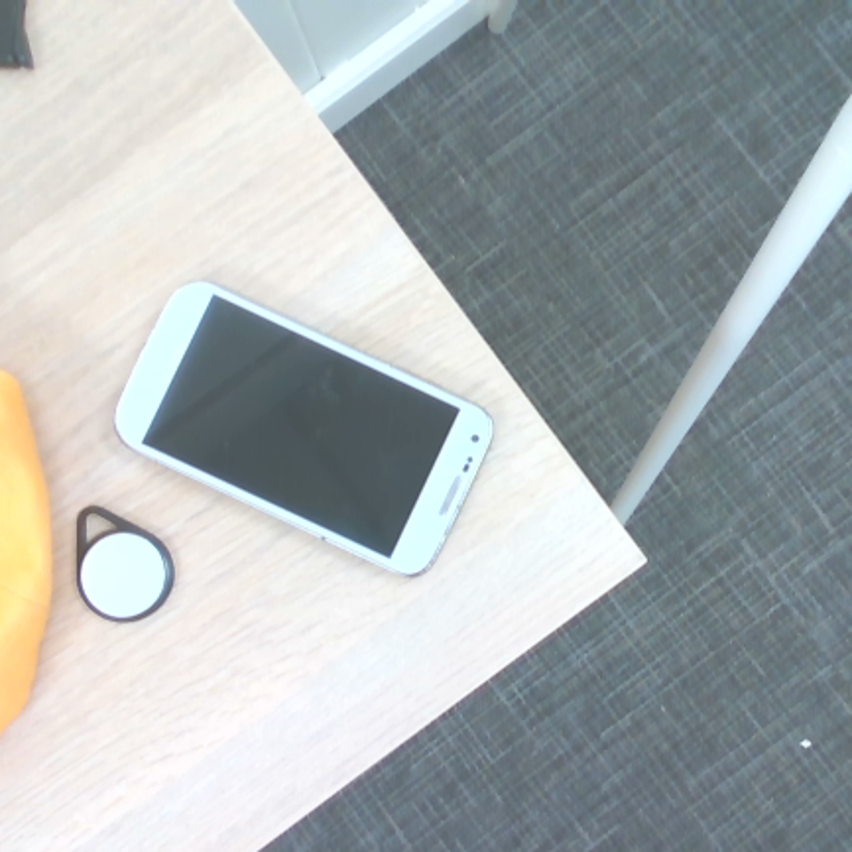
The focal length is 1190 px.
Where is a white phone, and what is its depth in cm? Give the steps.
Location: (302, 429)
Edge pixels: (139, 352), (463, 501)
Size in the image = sqrt((463 - 139)**2 + (501 - 352)**2) = 357 px
Real size ~ 13.3 cm
Depth = focal length * real size / size in the image = 1190 * 13.3 / 357 = 44.3 cm
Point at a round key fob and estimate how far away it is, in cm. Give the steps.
Location: (122, 571)
Edge pixels: (124, 520), (124, 622)
Size in the image = 622 - 520 = 102 px
Real size ~ 3.8 cm
Depth = focal length * real size / size in the image = 1190 * 3.8 / 102 = 44.3 cm
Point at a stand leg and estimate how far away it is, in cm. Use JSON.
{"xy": [791, 258], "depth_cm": 58.0}
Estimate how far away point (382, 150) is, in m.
1.281
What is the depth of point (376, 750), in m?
0.446
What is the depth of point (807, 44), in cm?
127.9
